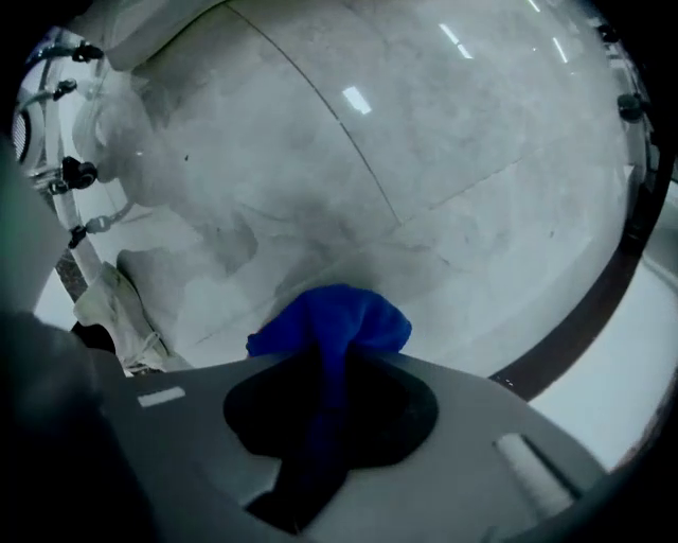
### Given 6 centimetres, is point (x=206, y=357) nearer the camera than that?
no

### How far is point (x=325, y=141) from me, looking through this camera? Roughly is fine. Write numbers in words.
eight centimetres

### Depth to point (x=284, y=174), please. Roughly is fine. Write numbers in words.
eight centimetres

